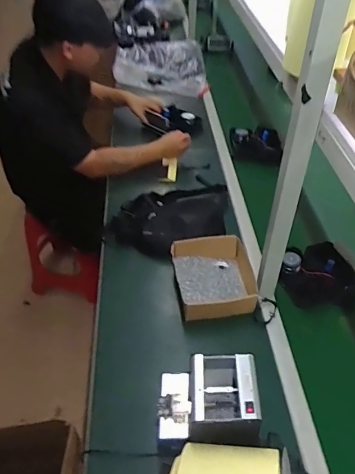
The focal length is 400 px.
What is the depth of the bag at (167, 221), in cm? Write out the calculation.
Opposite edges: (107, 231), (224, 217)
True size ≈ 35.5 cm
Apparent size = sqrt((224 - 107)^2 + (231 - 217)^2) = 118 px
Distance = focal length * true size / apparent size = 400 * 35.5 / 118 = 120.3 cm
